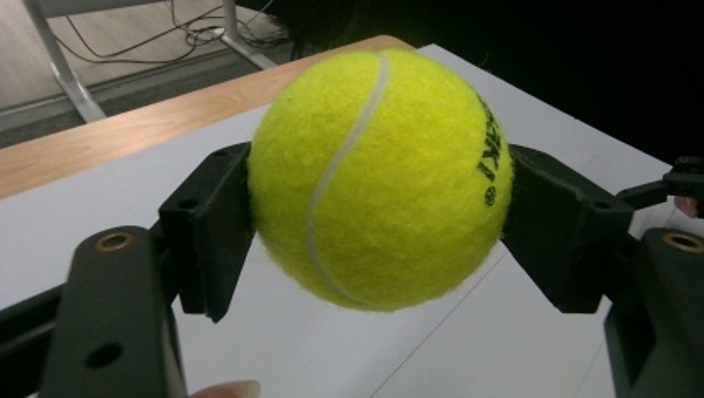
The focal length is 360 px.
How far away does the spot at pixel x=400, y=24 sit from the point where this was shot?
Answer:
about 57.8 inches
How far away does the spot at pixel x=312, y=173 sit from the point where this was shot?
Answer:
about 3.2 inches
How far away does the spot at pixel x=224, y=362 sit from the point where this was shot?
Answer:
about 9.0 inches
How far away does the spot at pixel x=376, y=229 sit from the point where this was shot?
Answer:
about 3.1 inches
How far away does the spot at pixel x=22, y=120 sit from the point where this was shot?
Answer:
about 53.6 inches
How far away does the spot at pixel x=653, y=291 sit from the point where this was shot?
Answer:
about 2.5 inches
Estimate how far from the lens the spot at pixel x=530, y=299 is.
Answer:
about 11.3 inches
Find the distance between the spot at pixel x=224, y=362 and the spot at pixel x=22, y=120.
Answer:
about 66.3 inches
